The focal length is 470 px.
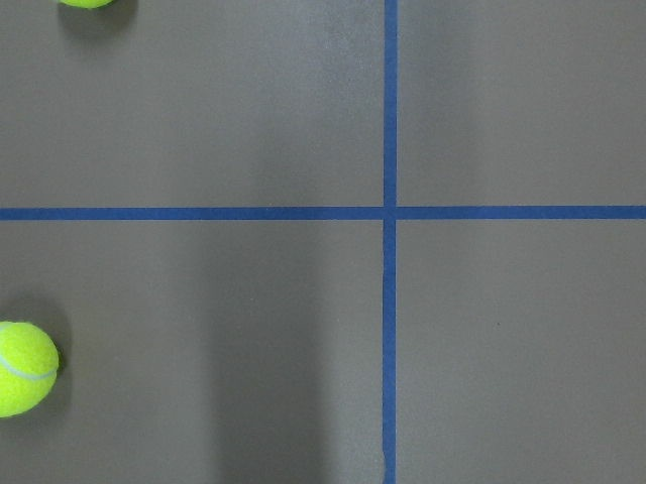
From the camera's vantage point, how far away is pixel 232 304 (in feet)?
1.21

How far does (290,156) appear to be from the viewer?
36.8 centimetres

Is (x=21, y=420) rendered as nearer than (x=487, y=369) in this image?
No

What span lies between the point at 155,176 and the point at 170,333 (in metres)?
0.13

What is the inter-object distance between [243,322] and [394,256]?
0.422 ft

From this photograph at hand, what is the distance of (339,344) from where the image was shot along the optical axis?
36.2 centimetres

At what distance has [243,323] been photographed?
367mm

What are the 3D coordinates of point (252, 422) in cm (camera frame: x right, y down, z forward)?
(-5.5, 14.3, 36.5)

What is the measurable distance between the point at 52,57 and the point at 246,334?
0.28 metres

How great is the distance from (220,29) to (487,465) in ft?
1.31

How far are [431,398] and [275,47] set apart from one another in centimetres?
30.1

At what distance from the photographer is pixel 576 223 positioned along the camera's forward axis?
0.35 m

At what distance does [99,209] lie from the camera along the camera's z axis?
0.38 m

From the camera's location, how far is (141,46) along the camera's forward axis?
0.38 metres

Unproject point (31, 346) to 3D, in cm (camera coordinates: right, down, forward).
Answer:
(-21.0, 7.7, 33.5)

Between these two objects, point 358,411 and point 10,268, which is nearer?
point 358,411

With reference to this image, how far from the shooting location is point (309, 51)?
1.213ft

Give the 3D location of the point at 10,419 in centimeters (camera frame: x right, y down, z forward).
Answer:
(-25.6, 14.7, 37.8)

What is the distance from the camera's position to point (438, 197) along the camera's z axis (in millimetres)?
359

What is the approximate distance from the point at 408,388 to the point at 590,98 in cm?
26.1
